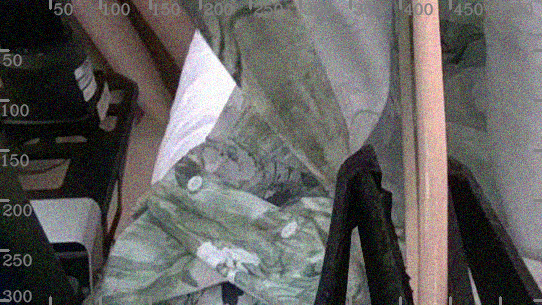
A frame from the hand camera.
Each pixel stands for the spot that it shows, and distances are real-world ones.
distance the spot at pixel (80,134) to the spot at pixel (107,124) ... 3.2 centimeters.
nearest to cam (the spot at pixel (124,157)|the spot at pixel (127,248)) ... The spot at pixel (127,248).
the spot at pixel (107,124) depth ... 72.6 centimeters.
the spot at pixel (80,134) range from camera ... 70.7 centimeters.
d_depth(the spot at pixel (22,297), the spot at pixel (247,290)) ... 7.0 centimeters.
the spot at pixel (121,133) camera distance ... 71.0 centimeters.
